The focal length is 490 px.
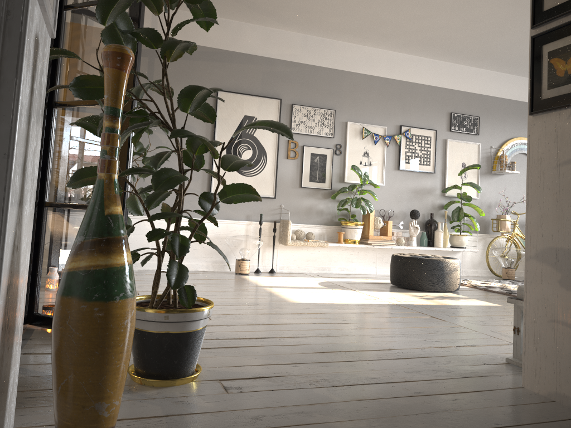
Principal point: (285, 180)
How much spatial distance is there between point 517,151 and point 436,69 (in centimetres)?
178

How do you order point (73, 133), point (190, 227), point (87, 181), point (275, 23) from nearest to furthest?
point (190, 227)
point (87, 181)
point (73, 133)
point (275, 23)

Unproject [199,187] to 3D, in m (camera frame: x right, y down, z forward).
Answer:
(-0.99, 0.08, 5.71)

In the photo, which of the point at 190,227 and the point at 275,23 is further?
the point at 275,23

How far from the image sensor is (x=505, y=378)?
2225 millimetres

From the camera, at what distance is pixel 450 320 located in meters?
3.54

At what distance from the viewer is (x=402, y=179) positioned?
21.8 ft

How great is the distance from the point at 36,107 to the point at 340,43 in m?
5.49

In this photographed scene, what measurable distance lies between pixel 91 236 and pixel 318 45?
5431 mm

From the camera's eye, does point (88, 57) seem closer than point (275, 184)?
Yes

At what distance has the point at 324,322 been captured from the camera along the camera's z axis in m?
3.19

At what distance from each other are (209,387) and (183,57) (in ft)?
14.8

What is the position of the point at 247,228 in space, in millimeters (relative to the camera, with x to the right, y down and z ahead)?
(-455, 578, 5880)

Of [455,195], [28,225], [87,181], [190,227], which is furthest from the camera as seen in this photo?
[455,195]

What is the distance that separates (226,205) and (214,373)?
380 centimetres

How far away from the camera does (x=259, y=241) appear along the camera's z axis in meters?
5.48

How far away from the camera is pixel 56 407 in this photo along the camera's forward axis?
128cm

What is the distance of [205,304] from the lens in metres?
2.14

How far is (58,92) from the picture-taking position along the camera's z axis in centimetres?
274

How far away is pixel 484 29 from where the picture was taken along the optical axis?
5777mm

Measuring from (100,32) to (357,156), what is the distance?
425 centimetres

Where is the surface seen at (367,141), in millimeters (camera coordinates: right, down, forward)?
(1080, -513, 6477)

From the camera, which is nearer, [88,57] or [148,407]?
[148,407]
